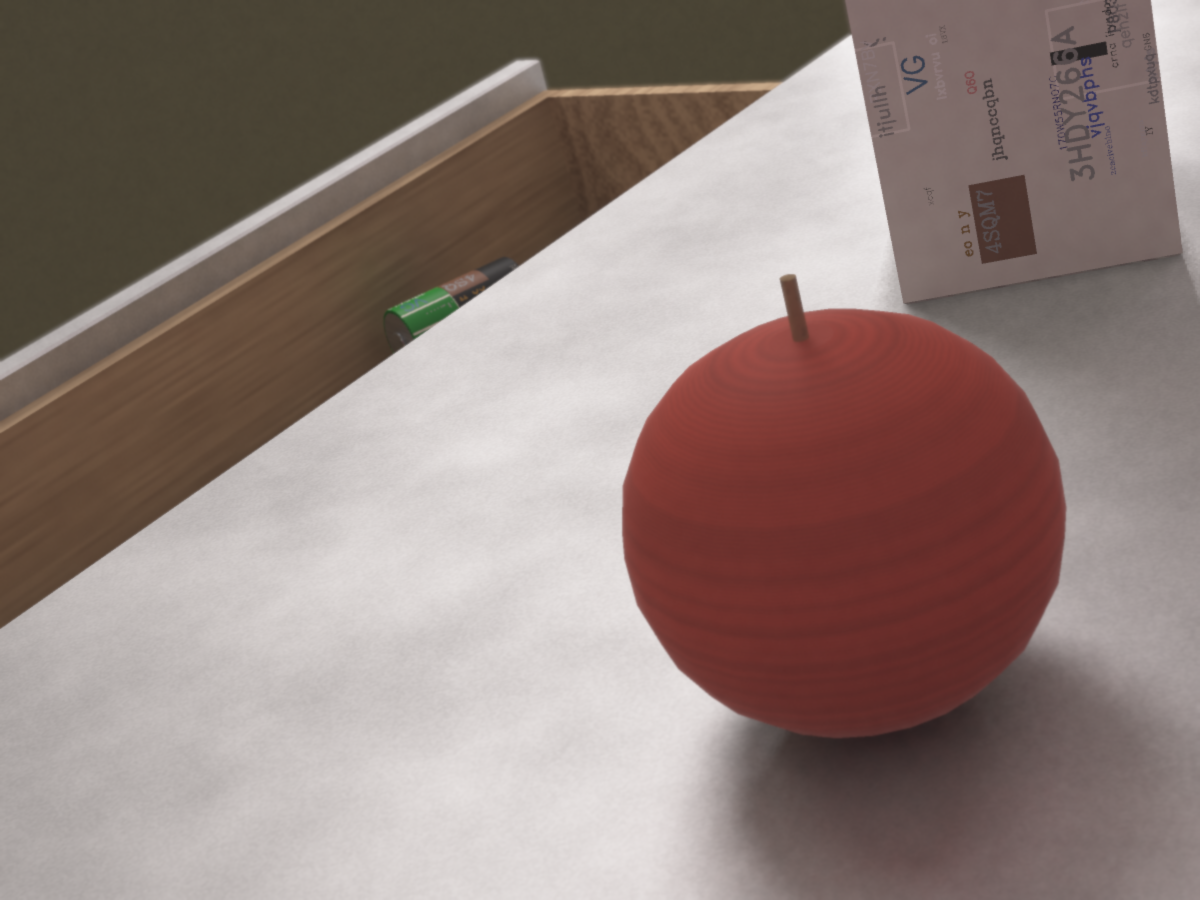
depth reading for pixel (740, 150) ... 597 millimetres
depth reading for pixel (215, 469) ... 678 millimetres
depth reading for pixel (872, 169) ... 554 millimetres
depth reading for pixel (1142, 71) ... 435 millimetres
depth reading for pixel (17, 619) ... 432 millimetres
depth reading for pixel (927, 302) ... 465 millimetres
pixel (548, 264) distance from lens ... 550 millimetres
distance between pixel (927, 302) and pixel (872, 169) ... 100 millimetres
